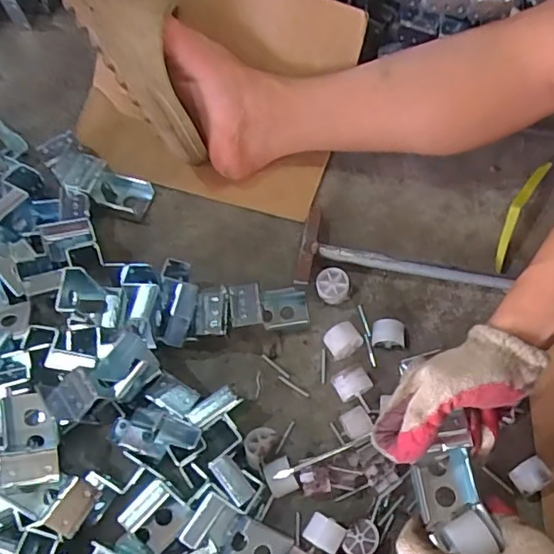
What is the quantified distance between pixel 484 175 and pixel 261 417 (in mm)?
387

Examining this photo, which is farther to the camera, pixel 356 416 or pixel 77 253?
pixel 77 253

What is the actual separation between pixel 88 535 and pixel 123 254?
300mm

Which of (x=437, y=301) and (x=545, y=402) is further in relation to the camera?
(x=437, y=301)

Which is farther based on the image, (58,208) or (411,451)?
(58,208)

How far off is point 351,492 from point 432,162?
0.39m

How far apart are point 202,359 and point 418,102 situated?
34.6 centimetres

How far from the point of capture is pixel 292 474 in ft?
1.65

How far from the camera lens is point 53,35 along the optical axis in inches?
32.56

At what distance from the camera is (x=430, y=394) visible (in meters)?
0.36

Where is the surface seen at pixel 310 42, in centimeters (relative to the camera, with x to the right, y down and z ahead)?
(4.0, -26.0, 64.6)

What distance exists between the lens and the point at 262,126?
2.075 feet

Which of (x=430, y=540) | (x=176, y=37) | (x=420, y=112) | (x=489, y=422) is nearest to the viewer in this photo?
(x=430, y=540)

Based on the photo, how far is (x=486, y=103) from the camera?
54.8 centimetres

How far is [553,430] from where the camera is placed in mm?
504

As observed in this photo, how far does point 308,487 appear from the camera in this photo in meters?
0.49

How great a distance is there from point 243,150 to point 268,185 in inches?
1.89

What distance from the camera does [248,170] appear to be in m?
0.66

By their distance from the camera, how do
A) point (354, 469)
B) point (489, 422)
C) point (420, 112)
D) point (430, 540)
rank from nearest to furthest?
point (430, 540), point (489, 422), point (354, 469), point (420, 112)

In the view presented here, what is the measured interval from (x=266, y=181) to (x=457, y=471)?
0.40 m

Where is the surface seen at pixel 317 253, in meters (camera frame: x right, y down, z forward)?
(0.046, -0.025, 0.597)

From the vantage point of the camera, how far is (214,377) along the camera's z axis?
0.58 meters

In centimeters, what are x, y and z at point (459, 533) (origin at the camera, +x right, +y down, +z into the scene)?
(12.3, 17.3, 34.1)
